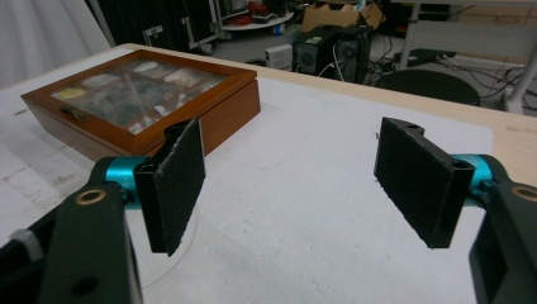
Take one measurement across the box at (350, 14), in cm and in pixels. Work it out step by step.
True span ≈ 68.5 cm
Opposite edges: (304, 16), (381, 13)
Apparent span = √((381 − 304)² + (16 − 13)²) = 77 px
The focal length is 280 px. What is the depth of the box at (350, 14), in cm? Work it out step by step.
Distance from the camera = focal length × true span ÷ apparent span = 280 × 68.5 ÷ 77 = 249.1 cm
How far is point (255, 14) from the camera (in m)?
2.772
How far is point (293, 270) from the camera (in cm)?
21.7
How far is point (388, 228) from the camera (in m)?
0.239
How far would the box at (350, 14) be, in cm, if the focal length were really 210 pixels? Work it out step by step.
Distance from the camera = focal length × true span ÷ apparent span = 210 × 68.5 ÷ 77 = 186.8 cm
